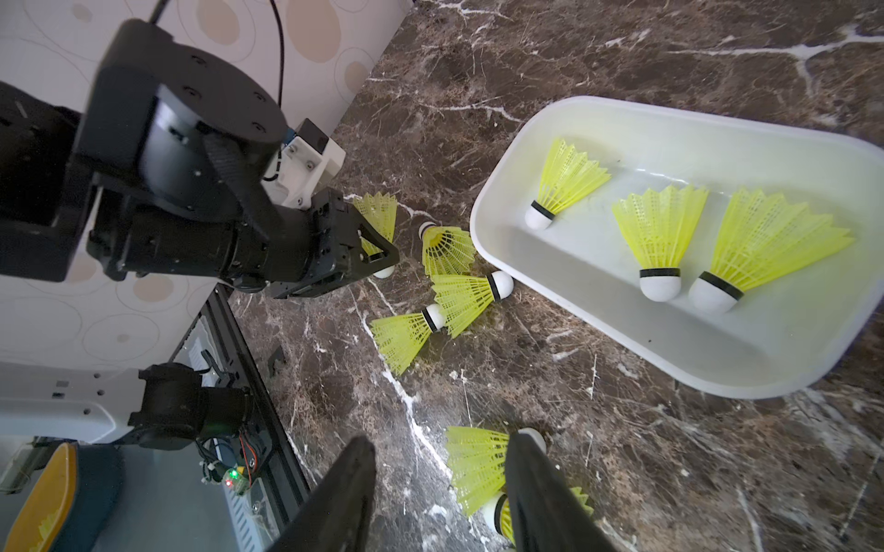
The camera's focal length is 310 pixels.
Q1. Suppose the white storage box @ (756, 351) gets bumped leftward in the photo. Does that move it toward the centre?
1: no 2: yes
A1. 2: yes

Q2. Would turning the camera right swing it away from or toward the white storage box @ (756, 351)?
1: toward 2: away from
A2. 1: toward

